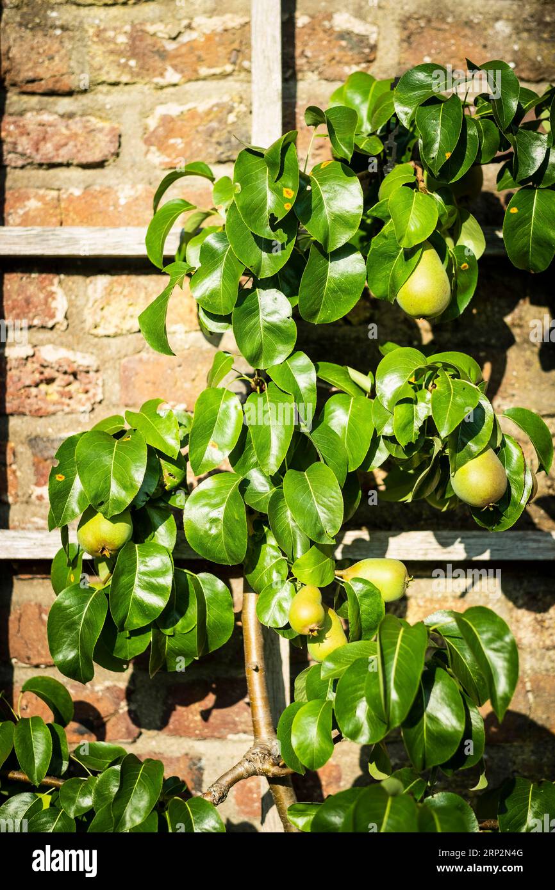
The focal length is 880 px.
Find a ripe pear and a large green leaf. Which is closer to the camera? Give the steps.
Ripe pear: at (426, 287), depth ≈ 74.5 cm
Large green leaf: at (492, 653), depth ≈ 65.2 cm
Depths: 65.2 < 74.5
Answer: large green leaf
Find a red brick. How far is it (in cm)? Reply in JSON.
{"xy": [169, 50], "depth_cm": 93.0}
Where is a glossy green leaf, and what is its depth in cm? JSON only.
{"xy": [75, 630], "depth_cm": 78.0}
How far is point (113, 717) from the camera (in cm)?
93.3
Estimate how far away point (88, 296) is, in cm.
93.3
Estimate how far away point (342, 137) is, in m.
0.742
